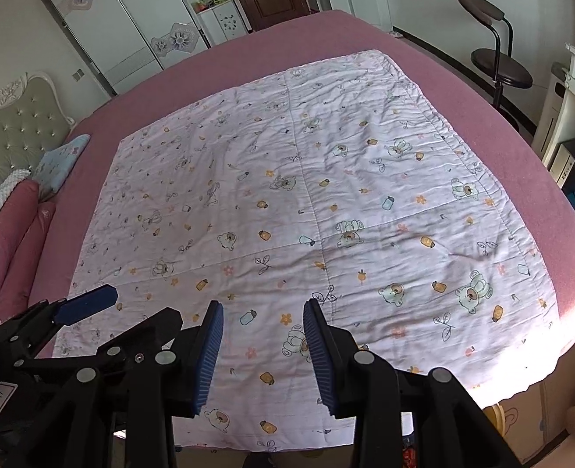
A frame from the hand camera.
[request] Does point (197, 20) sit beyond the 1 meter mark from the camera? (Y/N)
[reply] Y.
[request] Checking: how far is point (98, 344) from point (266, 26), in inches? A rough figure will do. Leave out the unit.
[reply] 169
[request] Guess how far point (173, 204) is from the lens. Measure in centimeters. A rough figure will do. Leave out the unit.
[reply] 60
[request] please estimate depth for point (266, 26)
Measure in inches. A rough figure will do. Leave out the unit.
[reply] 123
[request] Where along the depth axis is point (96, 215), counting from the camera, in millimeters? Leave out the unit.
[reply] 717
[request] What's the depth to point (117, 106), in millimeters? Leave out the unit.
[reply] 1333
